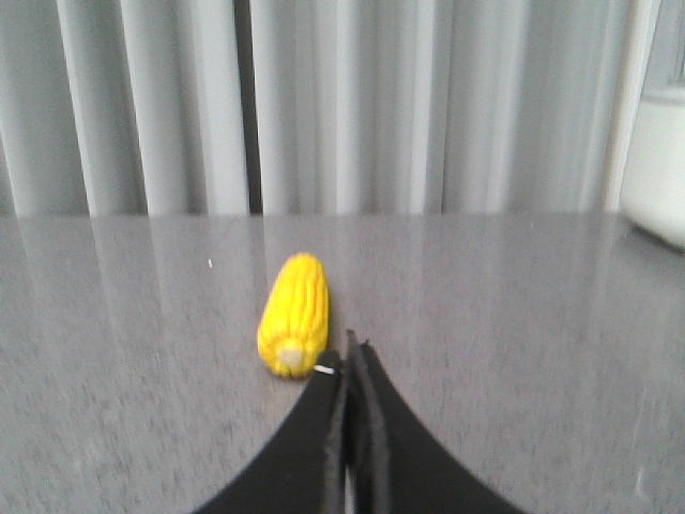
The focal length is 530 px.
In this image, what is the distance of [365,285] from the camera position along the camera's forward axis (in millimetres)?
546

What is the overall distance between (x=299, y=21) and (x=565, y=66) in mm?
377

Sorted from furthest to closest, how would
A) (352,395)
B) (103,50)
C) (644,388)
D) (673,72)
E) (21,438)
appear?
(103,50)
(673,72)
(644,388)
(21,438)
(352,395)

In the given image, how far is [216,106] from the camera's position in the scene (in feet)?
2.480

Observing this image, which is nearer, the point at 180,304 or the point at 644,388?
the point at 644,388

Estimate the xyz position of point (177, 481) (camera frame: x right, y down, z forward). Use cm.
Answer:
(-8.9, 13.0, 29.2)

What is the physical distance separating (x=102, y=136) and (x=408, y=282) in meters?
0.514

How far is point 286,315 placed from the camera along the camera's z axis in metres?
0.387

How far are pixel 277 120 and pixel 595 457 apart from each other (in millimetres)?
598

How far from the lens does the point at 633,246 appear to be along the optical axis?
651mm

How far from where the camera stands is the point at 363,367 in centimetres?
10.1

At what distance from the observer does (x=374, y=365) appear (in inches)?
4.09

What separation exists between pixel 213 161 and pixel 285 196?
118mm

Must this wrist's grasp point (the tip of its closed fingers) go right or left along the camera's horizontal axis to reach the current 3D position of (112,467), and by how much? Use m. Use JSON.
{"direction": "left", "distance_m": 0.131}

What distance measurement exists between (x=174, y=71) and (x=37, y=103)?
200mm

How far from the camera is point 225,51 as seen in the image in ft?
2.405

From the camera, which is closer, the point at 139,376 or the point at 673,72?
the point at 139,376

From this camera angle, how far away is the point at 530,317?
0.473 meters

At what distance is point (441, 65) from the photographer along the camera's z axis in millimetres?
731

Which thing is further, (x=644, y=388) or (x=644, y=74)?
(x=644, y=74)

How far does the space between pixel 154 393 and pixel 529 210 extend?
0.638m

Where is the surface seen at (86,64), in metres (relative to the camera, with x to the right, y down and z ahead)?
(-0.351, -0.250, 0.739)

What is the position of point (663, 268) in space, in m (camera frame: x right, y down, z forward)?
(0.354, 0.026, 0.581)

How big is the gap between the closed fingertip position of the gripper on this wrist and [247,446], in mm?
227

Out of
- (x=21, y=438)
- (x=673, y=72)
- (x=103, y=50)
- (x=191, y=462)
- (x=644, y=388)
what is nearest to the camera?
(x=191, y=462)

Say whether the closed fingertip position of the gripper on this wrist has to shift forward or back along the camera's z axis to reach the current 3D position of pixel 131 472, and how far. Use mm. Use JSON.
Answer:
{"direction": "forward", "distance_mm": 182}

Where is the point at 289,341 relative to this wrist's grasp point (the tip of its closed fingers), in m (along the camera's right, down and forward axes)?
(-0.038, 0.036, 0.255)
